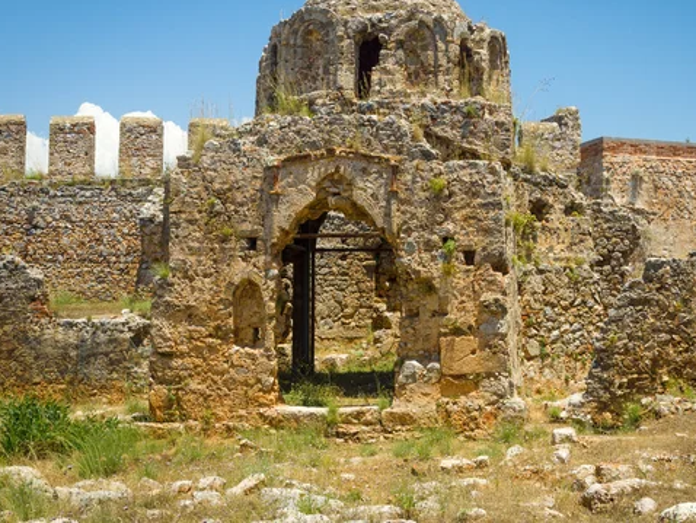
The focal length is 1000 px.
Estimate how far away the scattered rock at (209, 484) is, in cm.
976.6
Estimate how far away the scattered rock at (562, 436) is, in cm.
1135.9
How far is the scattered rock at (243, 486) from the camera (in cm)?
957.0
